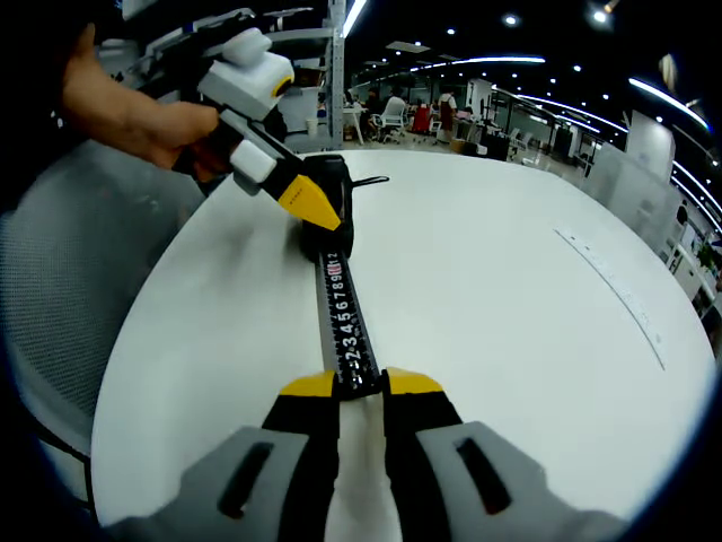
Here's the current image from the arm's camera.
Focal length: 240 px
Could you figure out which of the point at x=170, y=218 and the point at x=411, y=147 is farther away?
The point at x=411, y=147.
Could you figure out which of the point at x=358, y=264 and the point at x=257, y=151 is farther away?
The point at x=358, y=264.
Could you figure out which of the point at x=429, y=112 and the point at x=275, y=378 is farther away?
The point at x=429, y=112.
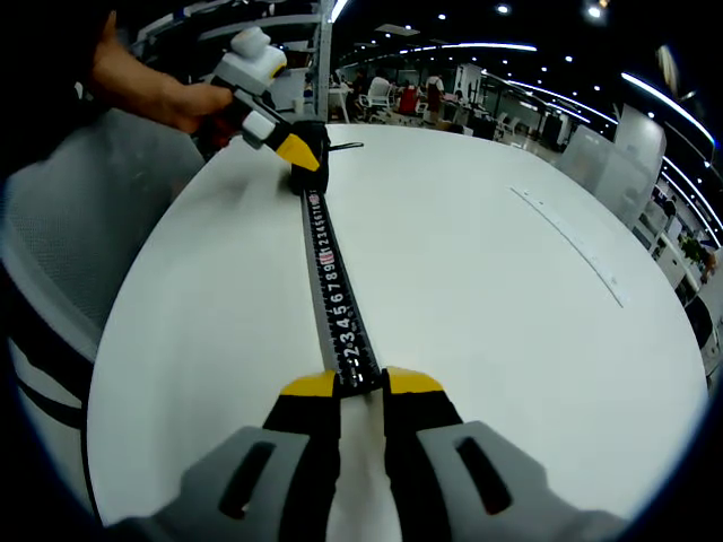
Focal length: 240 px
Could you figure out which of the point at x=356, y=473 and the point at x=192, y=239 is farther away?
The point at x=192, y=239.
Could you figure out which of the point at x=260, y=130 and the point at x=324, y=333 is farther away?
The point at x=260, y=130.
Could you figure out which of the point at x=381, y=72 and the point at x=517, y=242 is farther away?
The point at x=381, y=72.
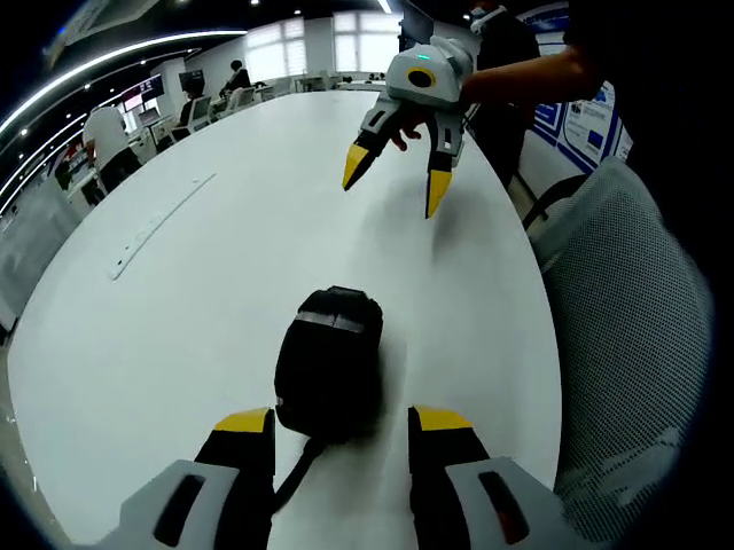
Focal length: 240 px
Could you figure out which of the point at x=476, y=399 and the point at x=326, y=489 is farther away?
The point at x=476, y=399.
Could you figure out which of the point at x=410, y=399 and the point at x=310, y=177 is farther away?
The point at x=310, y=177.
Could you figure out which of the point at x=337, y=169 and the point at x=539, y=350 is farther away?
The point at x=337, y=169.
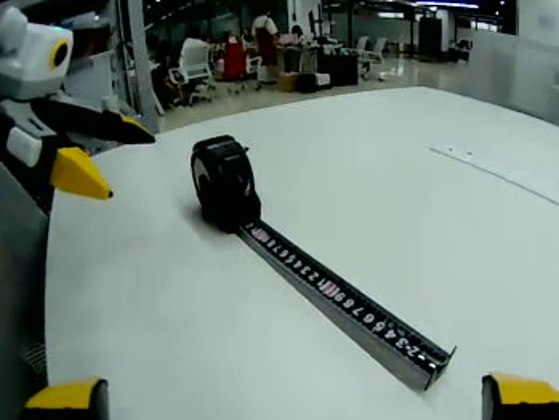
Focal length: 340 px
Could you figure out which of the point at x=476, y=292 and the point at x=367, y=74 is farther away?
The point at x=367, y=74.
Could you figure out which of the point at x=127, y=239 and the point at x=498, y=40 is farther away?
The point at x=498, y=40.
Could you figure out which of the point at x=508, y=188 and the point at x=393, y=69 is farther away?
The point at x=393, y=69.
